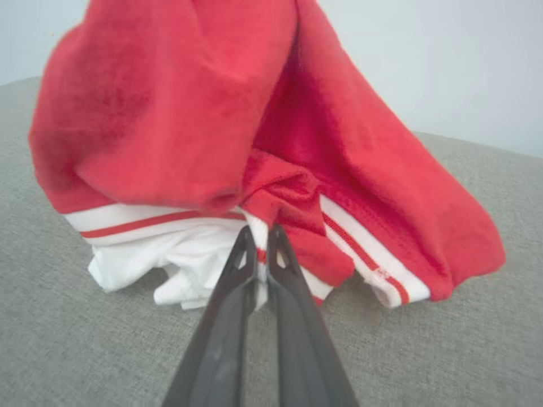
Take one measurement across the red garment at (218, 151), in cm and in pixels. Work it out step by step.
Physical size ≈ 16.6 cm
Edge pixels: (30, 148), (431, 155)
Size in pixels = √((431 − 30)² + (155 − 148)²) = 401 px
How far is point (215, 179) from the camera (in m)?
0.102
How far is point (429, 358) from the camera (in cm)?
12.5
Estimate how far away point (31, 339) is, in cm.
13.8
